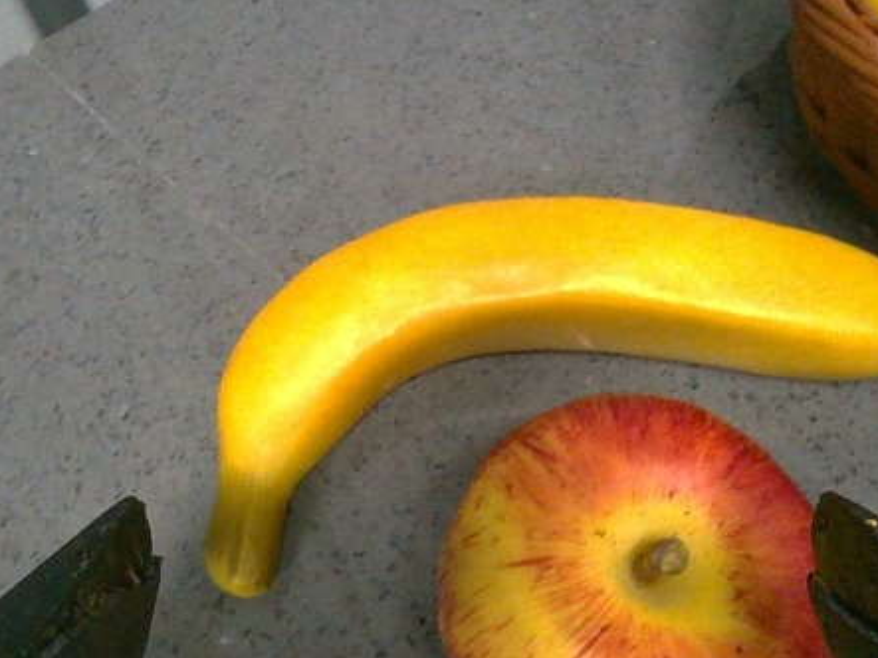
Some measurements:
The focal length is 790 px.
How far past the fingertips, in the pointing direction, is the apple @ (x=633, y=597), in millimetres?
9 mm
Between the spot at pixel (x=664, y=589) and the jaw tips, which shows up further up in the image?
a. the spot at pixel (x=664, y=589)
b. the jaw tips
b
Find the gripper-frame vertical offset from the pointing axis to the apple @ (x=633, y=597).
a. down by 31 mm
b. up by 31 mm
a
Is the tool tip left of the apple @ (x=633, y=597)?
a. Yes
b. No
a
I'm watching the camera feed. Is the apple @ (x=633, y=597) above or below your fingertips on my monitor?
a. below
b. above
a
